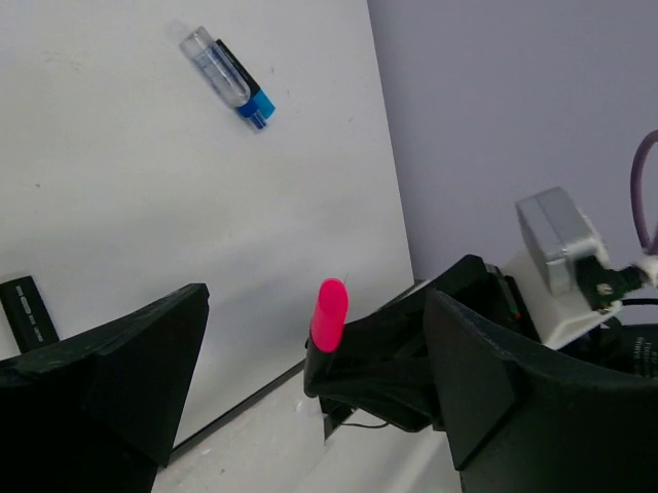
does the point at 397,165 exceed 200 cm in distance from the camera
no
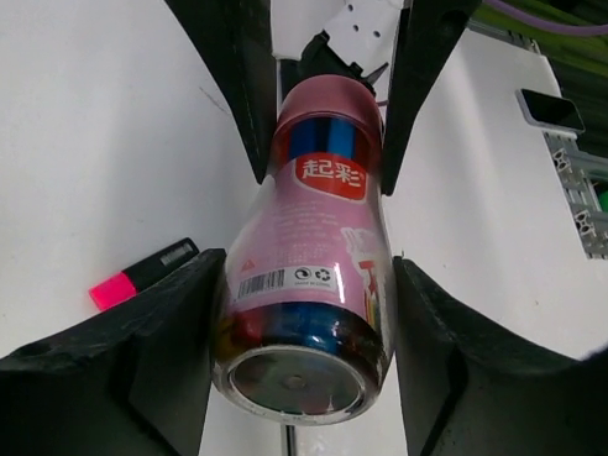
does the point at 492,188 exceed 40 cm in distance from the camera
yes
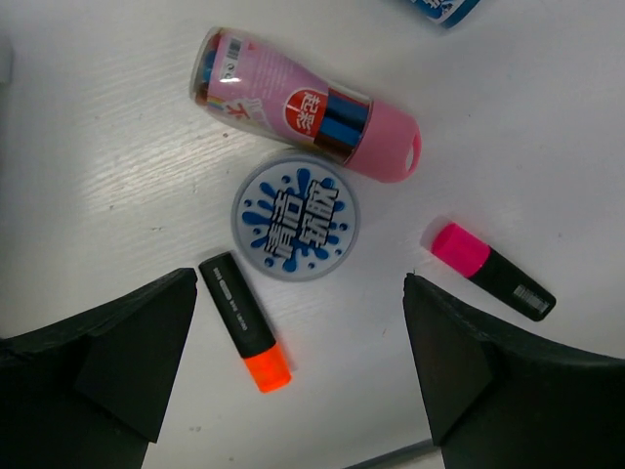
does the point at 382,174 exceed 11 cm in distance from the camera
yes
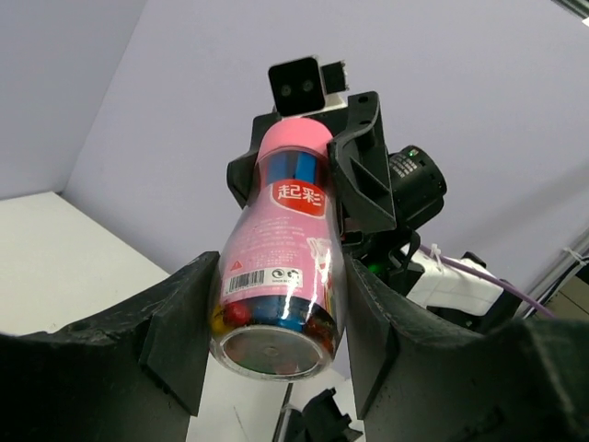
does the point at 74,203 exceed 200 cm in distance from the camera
no
